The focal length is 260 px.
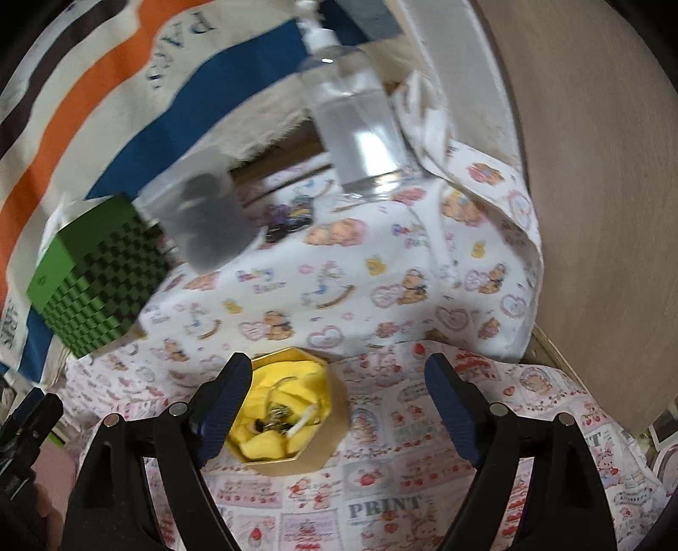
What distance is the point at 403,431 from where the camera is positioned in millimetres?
185

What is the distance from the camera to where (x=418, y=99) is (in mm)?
169

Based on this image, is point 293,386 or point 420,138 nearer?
point 420,138

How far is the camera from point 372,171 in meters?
0.227

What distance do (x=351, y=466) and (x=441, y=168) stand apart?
0.815 ft

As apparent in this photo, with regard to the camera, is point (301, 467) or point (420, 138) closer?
point (301, 467)

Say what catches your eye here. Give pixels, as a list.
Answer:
- small octagonal box (293, 418)
- wooden panel (593, 212)

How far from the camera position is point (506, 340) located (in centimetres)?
26.8

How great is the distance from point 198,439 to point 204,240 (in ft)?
0.631

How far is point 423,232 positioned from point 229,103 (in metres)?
0.223

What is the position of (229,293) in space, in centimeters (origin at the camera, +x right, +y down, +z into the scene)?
(-9.6, 0.7, 21.4)

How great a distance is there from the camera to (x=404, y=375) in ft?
0.755

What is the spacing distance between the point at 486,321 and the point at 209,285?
0.296 m

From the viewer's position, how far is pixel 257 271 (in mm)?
207

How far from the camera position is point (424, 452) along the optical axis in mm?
162

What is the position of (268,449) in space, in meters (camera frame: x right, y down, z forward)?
(-0.054, 0.125, 0.165)

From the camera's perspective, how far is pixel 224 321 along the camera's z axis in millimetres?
233

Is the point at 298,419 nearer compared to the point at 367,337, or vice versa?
the point at 298,419
